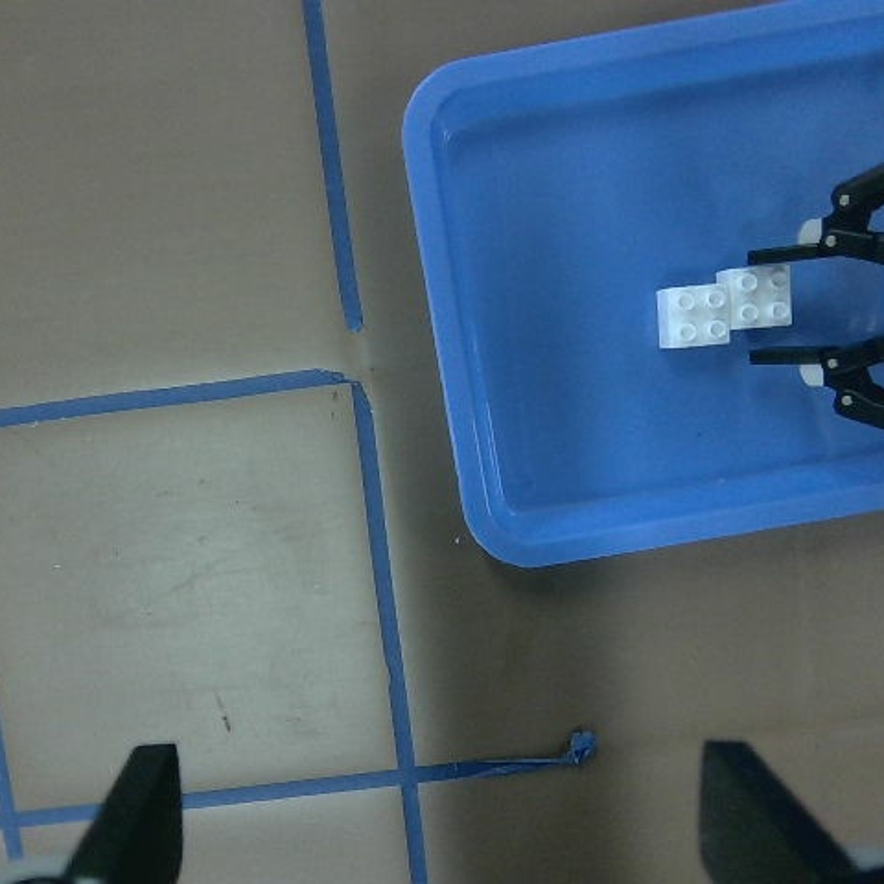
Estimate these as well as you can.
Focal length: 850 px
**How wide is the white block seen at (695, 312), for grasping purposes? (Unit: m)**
0.037 m

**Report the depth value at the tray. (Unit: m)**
0.464 m

